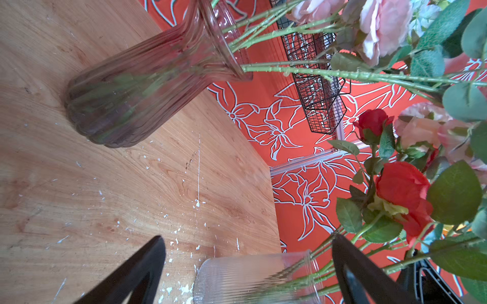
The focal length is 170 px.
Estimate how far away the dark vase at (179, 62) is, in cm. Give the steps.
True size ≈ 22.0 cm
Edge pixels: (73, 122), (238, 30)
Size in pixels = √((238 − 73)² + (122 − 30)²) = 189 px
Distance = focal length × true size ÷ size in pixels = 170 × 22.0 ÷ 189 = 19.8 cm
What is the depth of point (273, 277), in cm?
26.5
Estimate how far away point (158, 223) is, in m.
0.268
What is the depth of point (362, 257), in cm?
7.4
